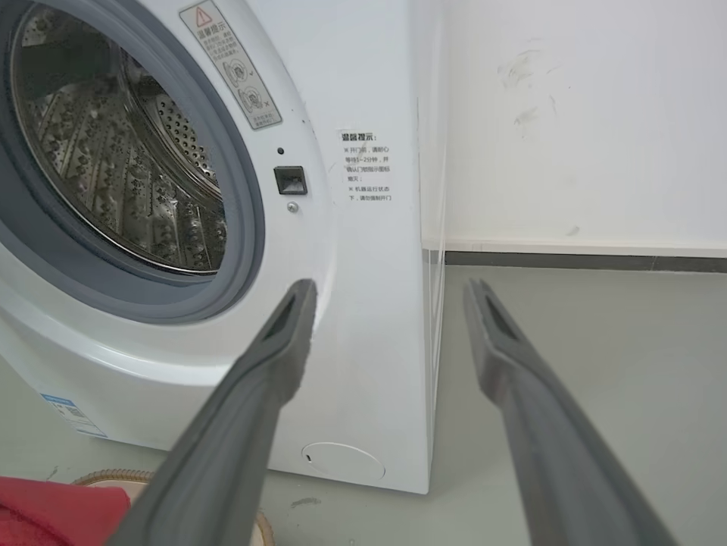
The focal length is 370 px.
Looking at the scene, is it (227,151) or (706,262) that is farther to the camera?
(706,262)

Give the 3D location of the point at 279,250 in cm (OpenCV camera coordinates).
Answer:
(-7.3, -2.0, 33.0)

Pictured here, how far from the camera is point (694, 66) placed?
60.7 cm

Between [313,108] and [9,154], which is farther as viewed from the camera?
[9,154]

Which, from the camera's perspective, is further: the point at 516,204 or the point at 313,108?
the point at 516,204

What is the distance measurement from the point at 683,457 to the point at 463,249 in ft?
1.925

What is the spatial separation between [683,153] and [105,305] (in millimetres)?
1003

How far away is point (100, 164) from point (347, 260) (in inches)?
20.42

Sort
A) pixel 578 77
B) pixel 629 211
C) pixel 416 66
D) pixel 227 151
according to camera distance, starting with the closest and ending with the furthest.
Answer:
pixel 416 66, pixel 227 151, pixel 578 77, pixel 629 211

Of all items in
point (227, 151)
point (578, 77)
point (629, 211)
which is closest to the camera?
point (227, 151)

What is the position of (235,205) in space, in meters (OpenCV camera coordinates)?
(-0.103, -0.055, 0.306)

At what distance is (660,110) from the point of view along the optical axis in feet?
2.167

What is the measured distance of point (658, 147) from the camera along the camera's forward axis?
0.698 meters

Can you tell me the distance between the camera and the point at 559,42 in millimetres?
645

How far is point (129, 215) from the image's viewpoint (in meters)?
0.596

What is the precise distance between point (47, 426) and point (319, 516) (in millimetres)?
578

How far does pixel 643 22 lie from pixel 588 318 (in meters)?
0.556

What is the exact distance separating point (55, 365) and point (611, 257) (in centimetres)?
107.5

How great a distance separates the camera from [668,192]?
74.0 cm

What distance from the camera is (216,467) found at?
62 mm

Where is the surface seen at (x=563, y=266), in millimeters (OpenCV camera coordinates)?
(498, -17, 904)

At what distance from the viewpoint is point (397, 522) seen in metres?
0.515

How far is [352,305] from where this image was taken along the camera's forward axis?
321 millimetres
